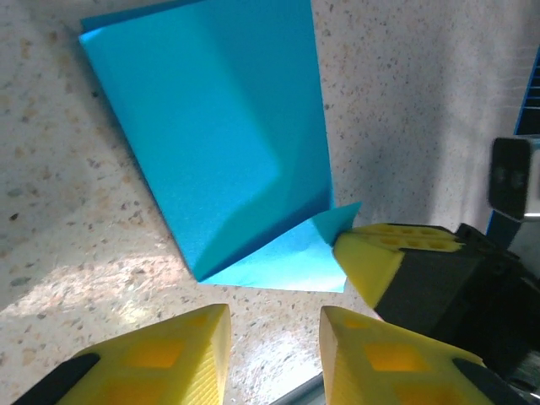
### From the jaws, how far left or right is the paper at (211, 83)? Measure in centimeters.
Left by 2.5 centimeters.

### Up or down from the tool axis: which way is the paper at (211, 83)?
Up.

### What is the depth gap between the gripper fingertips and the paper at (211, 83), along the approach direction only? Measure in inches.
About 2.5 inches.

